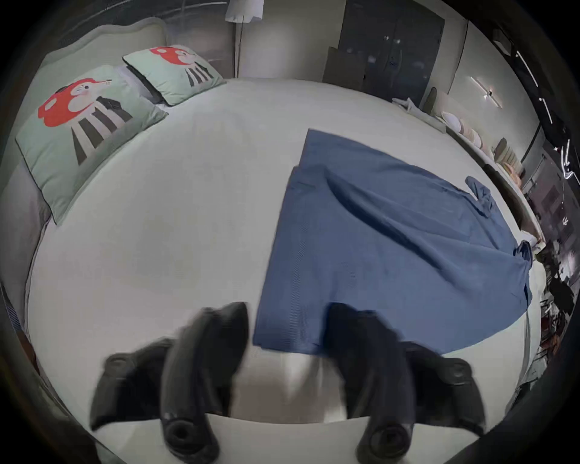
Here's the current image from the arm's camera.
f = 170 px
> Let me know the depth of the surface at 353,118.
The depth of the surface at 353,118 is 364 mm.
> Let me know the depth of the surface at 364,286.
The depth of the surface at 364,286 is 129 mm.
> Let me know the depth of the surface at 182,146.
The depth of the surface at 182,146 is 231 mm.
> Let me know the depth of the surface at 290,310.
The depth of the surface at 290,310 is 114 mm.
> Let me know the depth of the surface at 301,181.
The depth of the surface at 301,181 is 192 mm.
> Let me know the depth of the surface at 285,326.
The depth of the surface at 285,326 is 107 mm.
